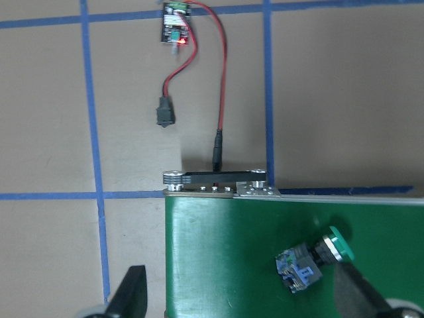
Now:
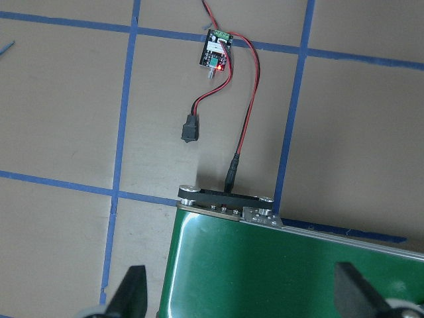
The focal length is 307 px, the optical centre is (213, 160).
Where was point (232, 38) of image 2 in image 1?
[190, 7]
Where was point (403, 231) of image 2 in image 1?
[407, 177]
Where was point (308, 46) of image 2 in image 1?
[271, 1]
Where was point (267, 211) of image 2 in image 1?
[261, 182]
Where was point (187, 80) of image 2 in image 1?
[151, 61]
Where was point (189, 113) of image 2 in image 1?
[161, 96]
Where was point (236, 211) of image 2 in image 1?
[228, 188]
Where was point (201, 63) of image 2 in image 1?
[162, 40]
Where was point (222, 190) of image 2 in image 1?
[210, 170]
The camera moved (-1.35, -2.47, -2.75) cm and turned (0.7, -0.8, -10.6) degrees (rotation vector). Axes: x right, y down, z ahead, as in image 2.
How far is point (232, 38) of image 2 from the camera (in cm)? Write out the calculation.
In image 1: (190, 7)
Lens distortion: small
With the camera's turn undone = (190, 7) rotated by (-0.7, 0.8, 10.6) degrees = (222, 10)
Shift in y = 10 − 38 = -28 px
Pixels from centre = 10 − 160 = -150 px
Depth = (focal length × move down − pixels from centre × move ahead) / shift = (307 × (-2.47) − (-150) × (-2.75)) / (-28) = (-758.29 − 412.5) / (-28) = -1170.79 / (-28) = 41.8 cm
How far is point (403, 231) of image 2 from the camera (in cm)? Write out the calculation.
In image 1: (407, 177)
Lens distortion: small
With the camera's turn undone = (407, 177) rotated by (-0.7, 0.8, 10.6) degrees = (406, 217)
Shift in y = 217 − 231 = -14 px
Pixels from centre = 217 − 160 = 57 px
Depth = (focal length × move down − pixels from centre × move ahead) / shift = (307 × (-2.47) − 57 × (-2.75)) / (-14) = (-758.29 − (-156.75)) / (-14) = -601.54 / (-14) = 43.0 cm
